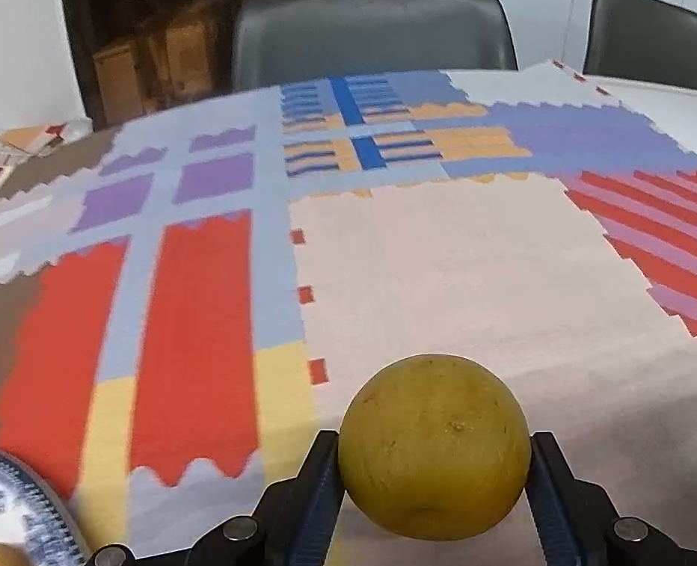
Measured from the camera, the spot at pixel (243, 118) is 41.6 cm away.
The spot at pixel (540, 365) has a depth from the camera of 18.5 cm.
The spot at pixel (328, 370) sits 19.4 cm from the camera.
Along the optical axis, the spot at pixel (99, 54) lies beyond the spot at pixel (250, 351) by 73.4 cm.
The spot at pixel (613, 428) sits 15.7 cm from the camera.
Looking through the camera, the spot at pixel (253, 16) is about 48.1 cm away.
